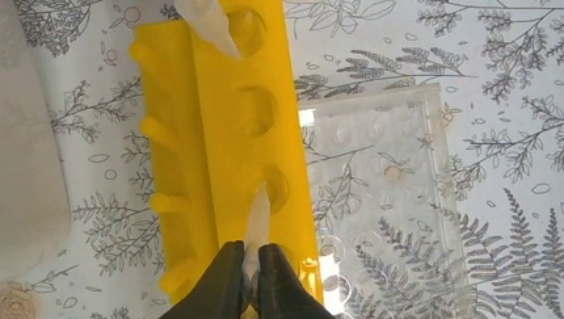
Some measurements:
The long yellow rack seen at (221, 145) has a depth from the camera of 22.3 cm.
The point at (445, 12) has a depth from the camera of 32.4 cm.
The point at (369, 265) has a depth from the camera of 31.1 cm.
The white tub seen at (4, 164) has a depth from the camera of 24.5 cm.
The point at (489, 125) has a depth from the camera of 32.0 cm.
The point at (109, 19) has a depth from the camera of 31.8 cm.
